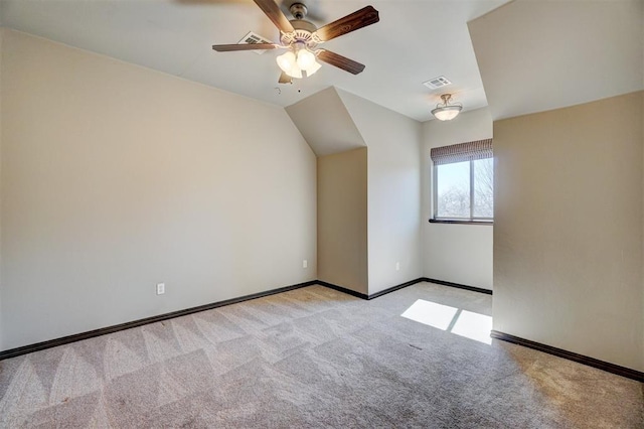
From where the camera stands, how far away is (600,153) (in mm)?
2234

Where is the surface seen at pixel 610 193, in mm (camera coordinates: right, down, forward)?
(2279, -163, 2193)

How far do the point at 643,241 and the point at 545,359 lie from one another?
1177mm

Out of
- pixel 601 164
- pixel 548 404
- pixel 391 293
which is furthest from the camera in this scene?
pixel 391 293

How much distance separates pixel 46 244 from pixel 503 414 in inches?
152

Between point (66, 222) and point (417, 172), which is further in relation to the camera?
point (417, 172)

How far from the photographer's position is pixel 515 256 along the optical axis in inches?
104

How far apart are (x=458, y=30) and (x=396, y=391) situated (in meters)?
2.84

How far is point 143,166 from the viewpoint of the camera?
3.05 meters

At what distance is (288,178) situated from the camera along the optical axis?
4344 mm

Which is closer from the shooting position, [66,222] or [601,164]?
[601,164]

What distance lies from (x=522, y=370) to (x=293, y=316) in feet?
7.24

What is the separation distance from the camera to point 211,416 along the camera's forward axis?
1.73 meters

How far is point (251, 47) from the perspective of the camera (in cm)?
210

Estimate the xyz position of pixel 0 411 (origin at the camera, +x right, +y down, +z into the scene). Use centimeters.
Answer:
(-203, 124, 176)

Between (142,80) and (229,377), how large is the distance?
3122 mm

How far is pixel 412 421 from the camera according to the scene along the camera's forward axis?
1670 millimetres

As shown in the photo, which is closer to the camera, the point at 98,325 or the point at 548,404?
the point at 548,404

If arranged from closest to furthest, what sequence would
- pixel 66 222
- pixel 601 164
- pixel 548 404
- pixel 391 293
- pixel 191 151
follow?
pixel 548 404 → pixel 601 164 → pixel 66 222 → pixel 191 151 → pixel 391 293

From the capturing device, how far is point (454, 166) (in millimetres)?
4566

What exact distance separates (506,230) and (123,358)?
3.69 metres

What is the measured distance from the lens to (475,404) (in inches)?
71.3

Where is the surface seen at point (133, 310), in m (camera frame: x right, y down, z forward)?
(-2.04, 1.04, 2.99)
